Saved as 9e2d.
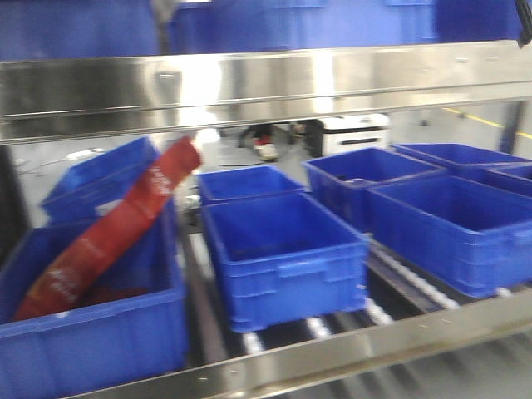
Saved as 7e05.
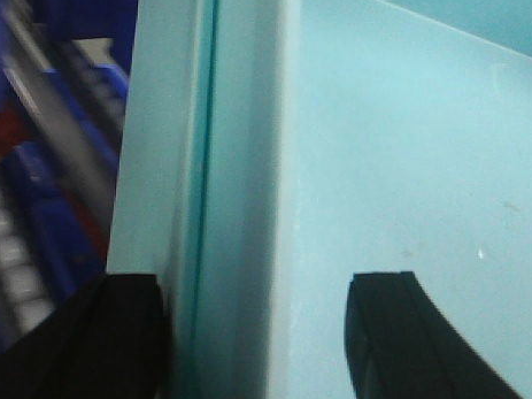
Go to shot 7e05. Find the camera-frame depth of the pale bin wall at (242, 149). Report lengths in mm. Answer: 101 mm
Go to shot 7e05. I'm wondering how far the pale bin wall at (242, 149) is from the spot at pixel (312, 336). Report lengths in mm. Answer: 117 mm
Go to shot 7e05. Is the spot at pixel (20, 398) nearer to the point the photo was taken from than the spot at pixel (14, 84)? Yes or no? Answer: yes
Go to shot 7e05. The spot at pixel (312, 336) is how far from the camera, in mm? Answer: 202 mm
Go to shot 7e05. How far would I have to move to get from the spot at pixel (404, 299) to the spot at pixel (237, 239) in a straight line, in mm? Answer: 29 mm
